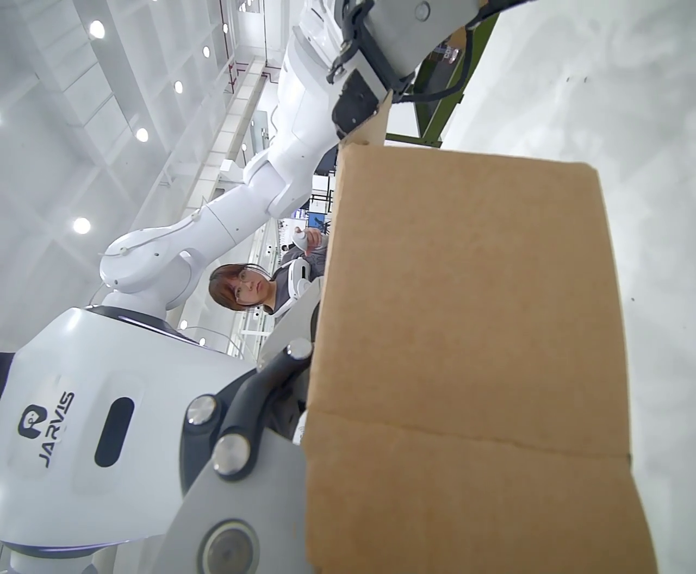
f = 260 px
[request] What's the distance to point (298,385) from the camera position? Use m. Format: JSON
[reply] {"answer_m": 0.075}
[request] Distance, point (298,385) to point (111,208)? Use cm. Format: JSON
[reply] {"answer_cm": 539.1}
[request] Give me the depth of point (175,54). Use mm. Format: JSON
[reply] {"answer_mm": 4376}
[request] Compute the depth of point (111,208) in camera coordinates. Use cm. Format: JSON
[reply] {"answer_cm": 394.4}
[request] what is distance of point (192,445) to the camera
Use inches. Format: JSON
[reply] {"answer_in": 2.4}
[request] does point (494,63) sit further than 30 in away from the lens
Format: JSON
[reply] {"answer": false}
